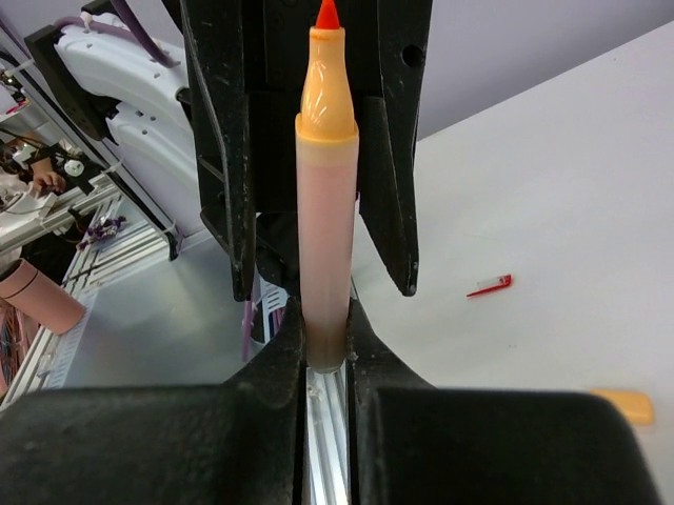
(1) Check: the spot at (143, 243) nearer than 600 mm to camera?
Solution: No
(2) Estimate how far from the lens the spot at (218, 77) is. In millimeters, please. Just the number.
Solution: 127
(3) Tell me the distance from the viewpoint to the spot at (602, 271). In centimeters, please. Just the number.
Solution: 39.9
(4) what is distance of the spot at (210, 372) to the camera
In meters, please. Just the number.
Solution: 0.517
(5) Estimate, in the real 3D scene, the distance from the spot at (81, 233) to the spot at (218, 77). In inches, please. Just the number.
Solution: 48.2
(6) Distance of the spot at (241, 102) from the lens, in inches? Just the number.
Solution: 5.0
